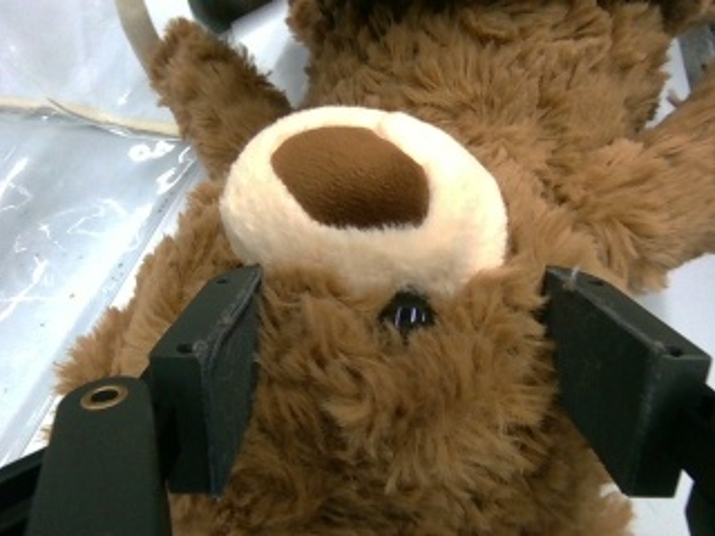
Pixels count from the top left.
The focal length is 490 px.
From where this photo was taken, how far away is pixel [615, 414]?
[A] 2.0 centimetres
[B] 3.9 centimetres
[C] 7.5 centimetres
C
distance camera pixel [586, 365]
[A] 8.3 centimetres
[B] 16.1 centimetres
A
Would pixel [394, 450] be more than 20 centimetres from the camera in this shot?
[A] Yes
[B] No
B
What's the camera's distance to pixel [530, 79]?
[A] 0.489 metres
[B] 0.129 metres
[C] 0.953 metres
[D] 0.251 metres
B
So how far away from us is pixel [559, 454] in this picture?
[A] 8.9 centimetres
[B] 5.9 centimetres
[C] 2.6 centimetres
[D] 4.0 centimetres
A
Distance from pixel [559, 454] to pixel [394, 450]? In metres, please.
0.031 metres
